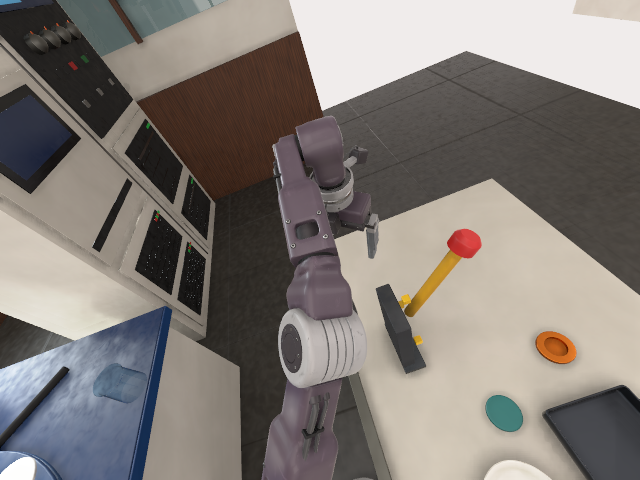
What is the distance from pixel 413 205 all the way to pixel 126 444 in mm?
2130

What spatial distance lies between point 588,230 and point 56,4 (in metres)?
3.631

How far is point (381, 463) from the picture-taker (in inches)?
24.81

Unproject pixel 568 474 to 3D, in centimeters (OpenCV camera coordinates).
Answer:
(50.7, 47.8, 54.7)

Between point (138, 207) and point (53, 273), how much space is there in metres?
0.636

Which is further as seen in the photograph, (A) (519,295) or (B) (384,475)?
(A) (519,295)

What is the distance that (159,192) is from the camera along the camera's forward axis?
6.720 ft

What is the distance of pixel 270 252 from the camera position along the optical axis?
2.323 metres

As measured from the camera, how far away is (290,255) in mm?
274

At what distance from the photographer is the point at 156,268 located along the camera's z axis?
1690 millimetres

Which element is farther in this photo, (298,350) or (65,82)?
(65,82)

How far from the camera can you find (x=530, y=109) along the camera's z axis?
2533 millimetres

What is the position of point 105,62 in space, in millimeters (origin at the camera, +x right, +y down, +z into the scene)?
(-1705, -1411, 2135)

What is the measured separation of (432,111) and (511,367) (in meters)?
3.010

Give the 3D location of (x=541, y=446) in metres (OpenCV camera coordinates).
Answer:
(0.481, 0.449, 0.583)

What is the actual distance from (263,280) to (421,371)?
158.4 cm

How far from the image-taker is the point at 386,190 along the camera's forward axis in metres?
2.397

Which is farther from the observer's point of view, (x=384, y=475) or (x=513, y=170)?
(x=513, y=170)

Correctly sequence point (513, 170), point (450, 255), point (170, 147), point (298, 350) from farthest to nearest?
point (170, 147) → point (513, 170) → point (450, 255) → point (298, 350)

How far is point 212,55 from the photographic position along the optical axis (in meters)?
2.258

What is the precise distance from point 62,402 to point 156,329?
39.2 centimetres

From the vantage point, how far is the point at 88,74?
5.783 feet

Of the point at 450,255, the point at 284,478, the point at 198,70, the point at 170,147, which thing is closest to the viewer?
the point at 284,478
